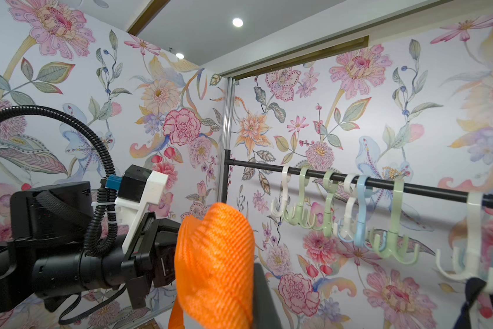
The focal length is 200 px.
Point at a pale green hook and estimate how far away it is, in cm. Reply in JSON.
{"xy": [329, 186], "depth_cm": 43.0}
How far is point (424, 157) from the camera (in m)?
0.491
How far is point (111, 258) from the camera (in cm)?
23.4
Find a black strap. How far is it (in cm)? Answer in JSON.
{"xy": [47, 200], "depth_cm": 20.1}
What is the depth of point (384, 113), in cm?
55.4
